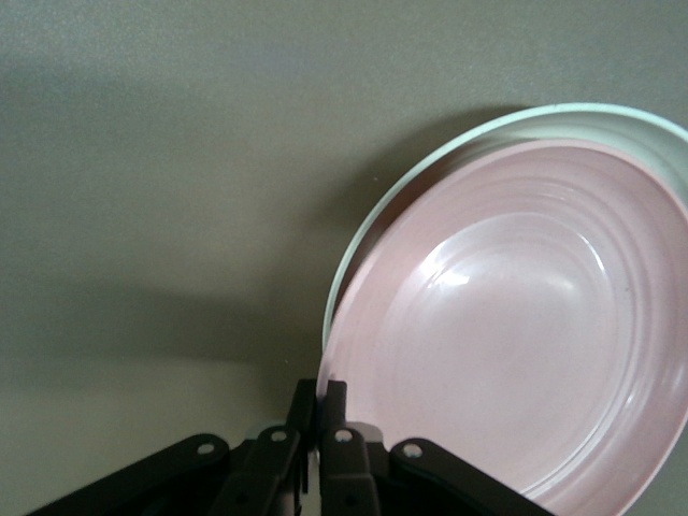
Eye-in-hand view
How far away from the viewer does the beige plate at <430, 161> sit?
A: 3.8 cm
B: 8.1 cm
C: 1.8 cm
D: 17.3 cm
D
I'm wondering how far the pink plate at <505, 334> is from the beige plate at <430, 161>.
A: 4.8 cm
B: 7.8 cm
B
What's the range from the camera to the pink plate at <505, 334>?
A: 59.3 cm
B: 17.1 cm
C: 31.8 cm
B
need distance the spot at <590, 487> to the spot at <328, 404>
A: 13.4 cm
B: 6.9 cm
A
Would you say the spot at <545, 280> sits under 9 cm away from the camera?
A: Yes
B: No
B
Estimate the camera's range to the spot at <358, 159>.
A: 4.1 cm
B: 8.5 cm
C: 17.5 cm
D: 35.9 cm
C
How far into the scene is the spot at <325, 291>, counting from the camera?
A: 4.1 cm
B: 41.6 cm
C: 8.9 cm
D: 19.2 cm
D
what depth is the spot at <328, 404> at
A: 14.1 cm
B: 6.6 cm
A
